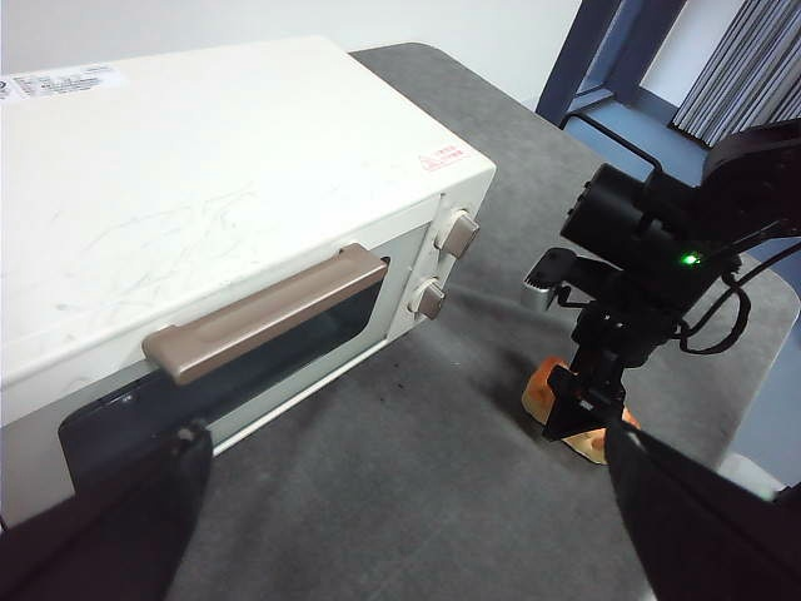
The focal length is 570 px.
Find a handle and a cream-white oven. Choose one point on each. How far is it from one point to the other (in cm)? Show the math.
Handle: pixel (198, 347), depth ≈ 25.8 cm
Cream-white oven: pixel (234, 218), depth ≈ 30.4 cm
Offset in the image plane ≈ 6.5 cm
Depth offset = 30.4 - 25.8 = 4.6 cm
Total distance = √(offset in the image plane² + depth offset²) = √(6.5² + 4.6²) = 8.0 cm
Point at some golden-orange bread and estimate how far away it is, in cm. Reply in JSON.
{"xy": [538, 395], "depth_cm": 51.1}
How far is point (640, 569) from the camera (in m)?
0.456
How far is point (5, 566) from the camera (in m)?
0.072
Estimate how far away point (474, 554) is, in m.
0.427
